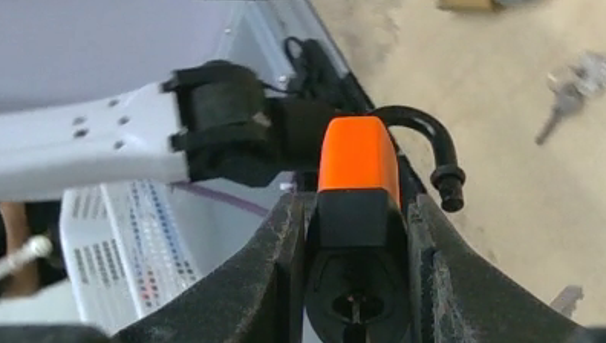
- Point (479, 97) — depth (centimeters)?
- 43.1 cm
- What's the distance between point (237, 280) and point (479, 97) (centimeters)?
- 36.4 cm
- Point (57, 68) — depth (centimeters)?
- 79.0 cm
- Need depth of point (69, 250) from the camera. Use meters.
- 1.067 m
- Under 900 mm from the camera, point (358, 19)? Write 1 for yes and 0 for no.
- 1
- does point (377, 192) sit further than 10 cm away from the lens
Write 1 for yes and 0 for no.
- 1
